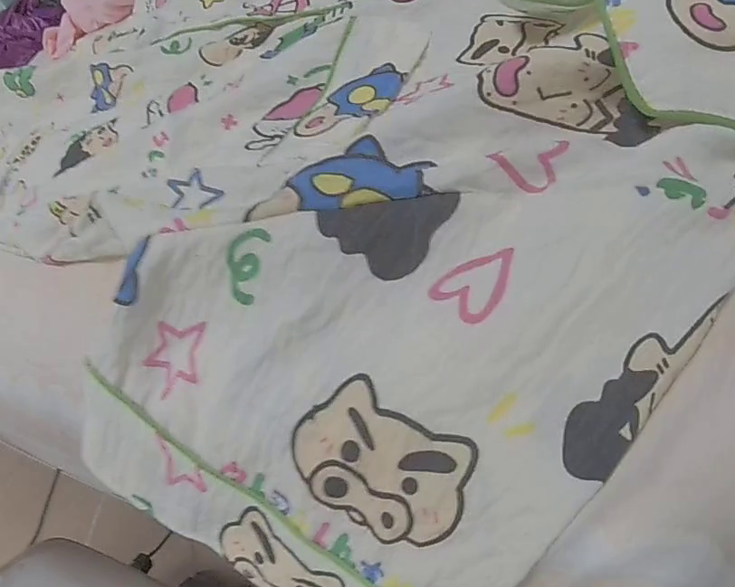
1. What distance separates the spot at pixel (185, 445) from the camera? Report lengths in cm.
13.1 centimeters.
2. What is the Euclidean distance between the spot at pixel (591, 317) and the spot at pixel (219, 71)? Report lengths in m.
0.237 meters.
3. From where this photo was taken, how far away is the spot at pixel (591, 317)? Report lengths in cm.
9.7 centimeters.
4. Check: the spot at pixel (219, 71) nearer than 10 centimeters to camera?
No.
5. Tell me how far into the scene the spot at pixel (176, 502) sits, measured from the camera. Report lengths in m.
0.138 meters.
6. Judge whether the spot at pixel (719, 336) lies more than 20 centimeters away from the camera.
No.
